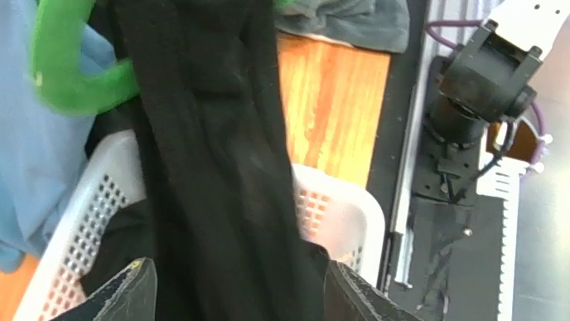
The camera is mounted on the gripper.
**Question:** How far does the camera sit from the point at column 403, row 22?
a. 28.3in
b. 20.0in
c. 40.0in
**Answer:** a.

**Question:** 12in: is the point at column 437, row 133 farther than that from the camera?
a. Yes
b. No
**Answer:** a.

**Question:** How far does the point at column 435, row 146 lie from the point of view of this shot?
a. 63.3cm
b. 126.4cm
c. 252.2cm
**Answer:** a.

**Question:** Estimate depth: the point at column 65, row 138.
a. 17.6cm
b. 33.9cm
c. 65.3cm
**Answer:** b.

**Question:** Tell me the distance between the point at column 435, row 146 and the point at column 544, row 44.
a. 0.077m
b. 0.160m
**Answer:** b.

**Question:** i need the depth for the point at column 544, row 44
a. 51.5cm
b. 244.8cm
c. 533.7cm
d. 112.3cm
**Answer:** a.

